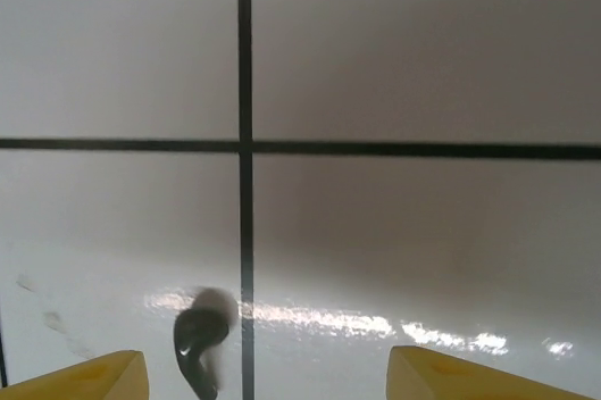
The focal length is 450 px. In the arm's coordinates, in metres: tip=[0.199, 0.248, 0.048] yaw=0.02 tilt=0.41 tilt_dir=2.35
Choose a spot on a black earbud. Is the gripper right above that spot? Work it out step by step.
Black earbud: at (201, 348)
Where the gripper would land: (305, 300)
Offset right in the picture ≈ -0.031 m
Offset up in the picture ≈ -0.016 m
Picture right, in the arm's axes = (cos(yaw), sin(yaw)) = (cos(0.02), sin(0.02)) = (1.000, 0.020)
Picture up, in the arm's axes = (-sin(yaw), cos(yaw)) = (-0.020, 1.000)
Move = offset right × picture right + offset up × picture up = -0.031 × (1.000, 0.020) + (-0.016) × (-0.020, 1.000) = (-0.031, -0.017) m
New position = tip + move = (0.199, 0.248) + (-0.031, -0.017) = (0.168, 0.231) m
Length of the move = √((-0.031)² + (-0.017)²) = 0.035 m
Lined up (within 0.02 m)? 0.035 ≥ 0.02, so no
